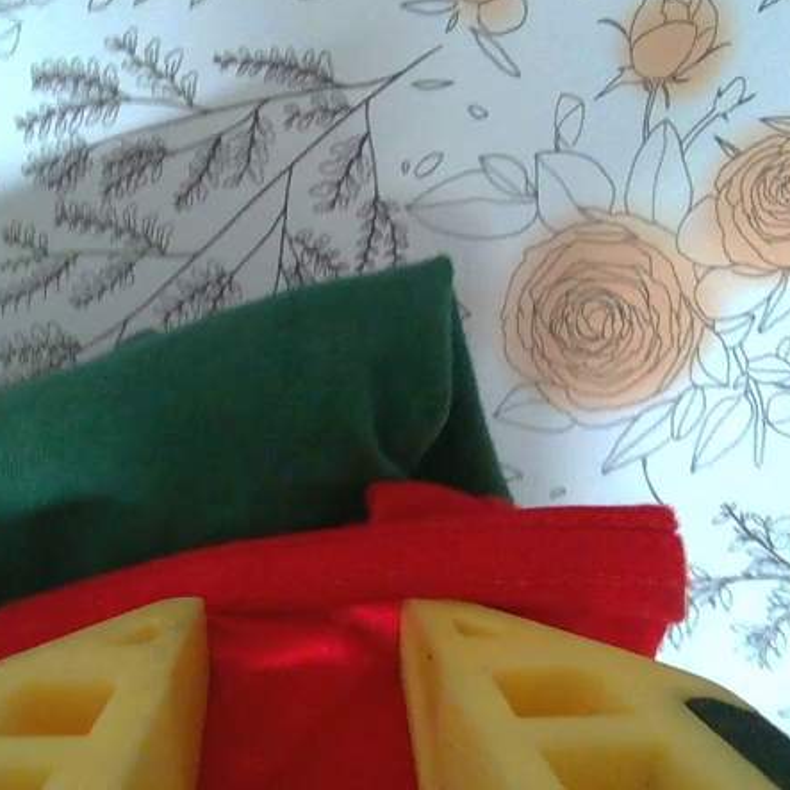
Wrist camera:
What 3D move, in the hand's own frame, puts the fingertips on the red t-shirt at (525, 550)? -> 2.8 centimeters right, then 1.3 centimeters up, then 0.0 centimeters forward.
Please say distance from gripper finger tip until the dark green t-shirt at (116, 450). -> Roughly 4.8 centimeters.
